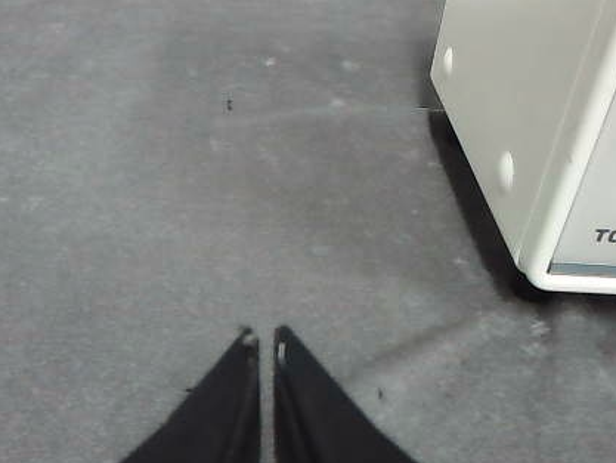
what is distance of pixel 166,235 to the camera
About 331 millimetres from the camera.
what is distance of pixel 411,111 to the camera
About 464 millimetres from the camera.
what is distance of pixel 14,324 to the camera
About 276 millimetres from the camera.
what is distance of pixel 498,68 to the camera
About 317 millimetres from the camera.
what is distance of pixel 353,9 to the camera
About 634 millimetres from the camera.
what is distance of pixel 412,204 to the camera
About 372 millimetres from the camera.
